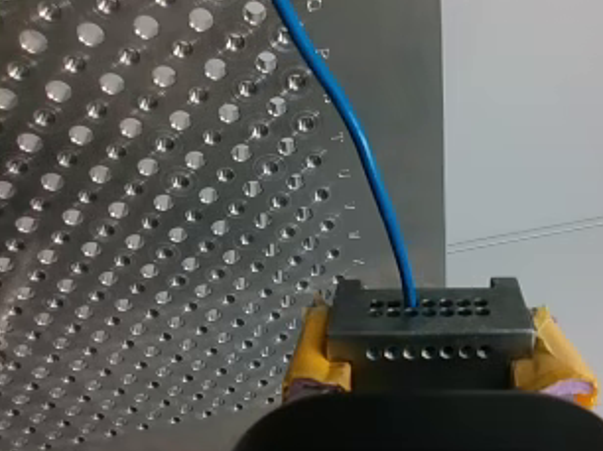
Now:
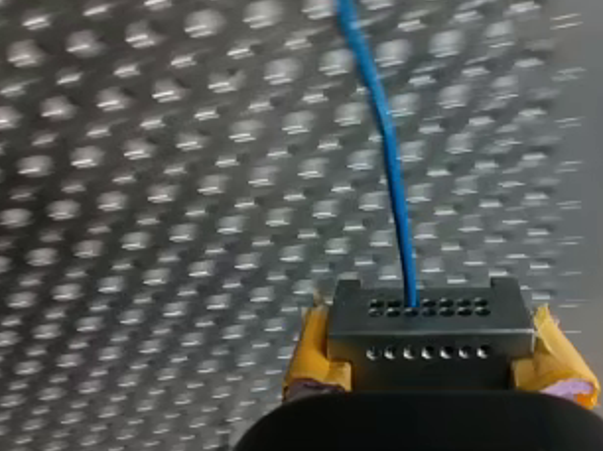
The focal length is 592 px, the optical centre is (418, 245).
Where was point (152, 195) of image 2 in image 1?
out of view
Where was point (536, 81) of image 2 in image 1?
out of view
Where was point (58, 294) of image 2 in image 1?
out of view
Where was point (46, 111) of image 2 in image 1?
out of view
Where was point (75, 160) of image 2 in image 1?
out of view
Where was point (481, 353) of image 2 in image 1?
moved
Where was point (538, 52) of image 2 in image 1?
out of view
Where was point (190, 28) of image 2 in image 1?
out of view
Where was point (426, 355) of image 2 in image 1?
moved
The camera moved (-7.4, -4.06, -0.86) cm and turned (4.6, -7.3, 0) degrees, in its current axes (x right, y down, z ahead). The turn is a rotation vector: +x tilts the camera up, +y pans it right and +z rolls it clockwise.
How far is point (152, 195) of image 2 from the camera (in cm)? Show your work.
Same point in image 1: out of view, so can't triangulate
Estimated depth ≈ 23.5 cm
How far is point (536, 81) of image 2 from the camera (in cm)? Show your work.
Same point in image 1: out of view, so can't triangulate
Estimated depth ≈ 22.3 cm
